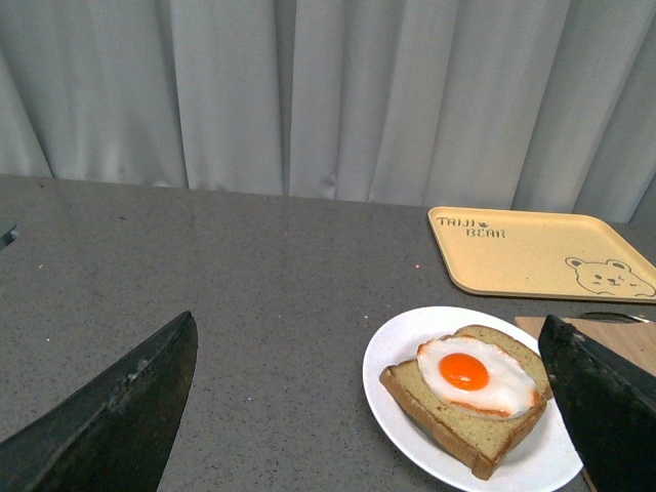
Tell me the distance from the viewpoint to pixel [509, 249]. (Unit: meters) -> approximately 0.633 meters
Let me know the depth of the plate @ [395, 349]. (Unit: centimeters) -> approximately 41.7 centimeters
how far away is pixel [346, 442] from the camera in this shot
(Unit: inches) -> approximately 13.8 inches
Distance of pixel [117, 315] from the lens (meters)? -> approximately 0.466 meters
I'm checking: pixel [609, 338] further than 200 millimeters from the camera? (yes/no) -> yes
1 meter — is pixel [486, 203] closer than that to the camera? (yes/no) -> yes
